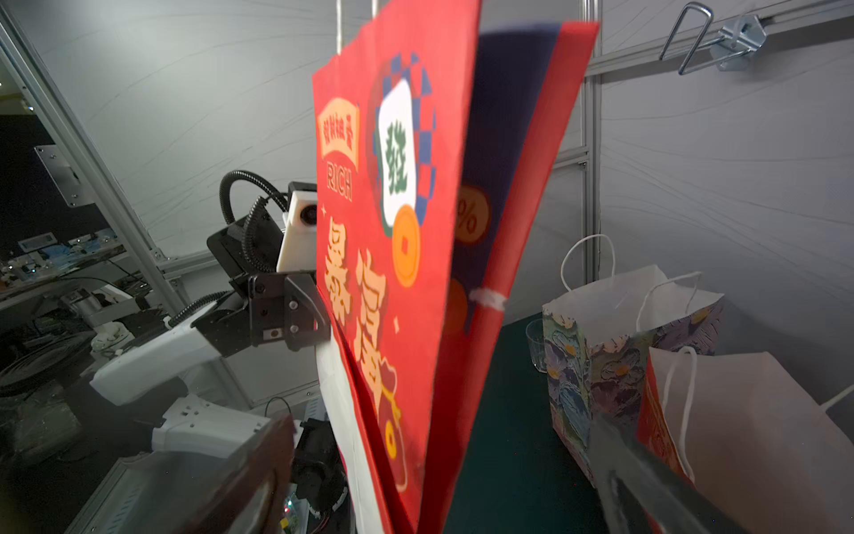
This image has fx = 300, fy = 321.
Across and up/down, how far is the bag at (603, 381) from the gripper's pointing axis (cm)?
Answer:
It's 22.0 cm right and 22.9 cm down.
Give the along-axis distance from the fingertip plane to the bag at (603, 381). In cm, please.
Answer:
About 23.4 cm along the axis.
